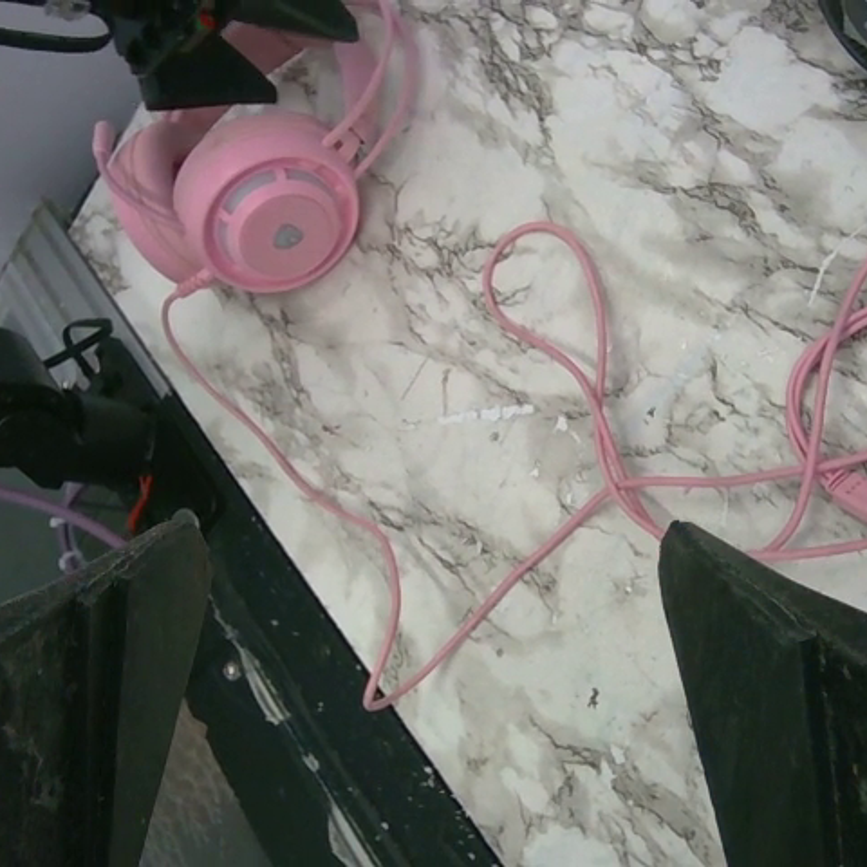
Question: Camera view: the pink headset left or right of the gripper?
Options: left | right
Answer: left

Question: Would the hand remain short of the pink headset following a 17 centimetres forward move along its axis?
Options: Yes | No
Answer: Yes

